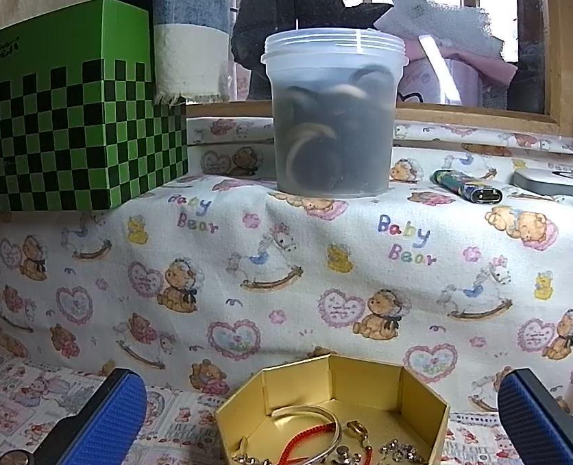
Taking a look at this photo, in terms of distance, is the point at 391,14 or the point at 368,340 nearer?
the point at 368,340

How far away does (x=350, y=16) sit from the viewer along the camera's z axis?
509 mm

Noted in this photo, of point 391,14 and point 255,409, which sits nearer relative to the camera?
point 255,409

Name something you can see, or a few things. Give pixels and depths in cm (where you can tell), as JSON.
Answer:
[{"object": "red cord bracelet", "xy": [308, 439]}, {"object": "lidded plastic tub", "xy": [333, 110], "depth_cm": 24.8}, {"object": "lighter", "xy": [469, 189], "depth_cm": 25.6}]

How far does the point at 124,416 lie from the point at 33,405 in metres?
0.244

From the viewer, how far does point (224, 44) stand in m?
0.304

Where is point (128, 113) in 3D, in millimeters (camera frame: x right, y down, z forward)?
(-106, -79, 258)

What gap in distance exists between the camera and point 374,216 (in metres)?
0.241

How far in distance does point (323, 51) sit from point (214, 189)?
0.116 meters

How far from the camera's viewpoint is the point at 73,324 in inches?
11.93

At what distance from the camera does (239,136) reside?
36.0 cm

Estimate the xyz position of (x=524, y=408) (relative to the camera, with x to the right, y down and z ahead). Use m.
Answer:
(0.056, 0.042, 0.083)

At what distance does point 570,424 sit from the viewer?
6.9 cm

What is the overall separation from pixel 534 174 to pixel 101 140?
30.4 cm

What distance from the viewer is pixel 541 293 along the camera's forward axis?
9.05 inches

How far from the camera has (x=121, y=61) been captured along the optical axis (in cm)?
24.1

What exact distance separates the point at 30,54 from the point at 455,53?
15.42 inches
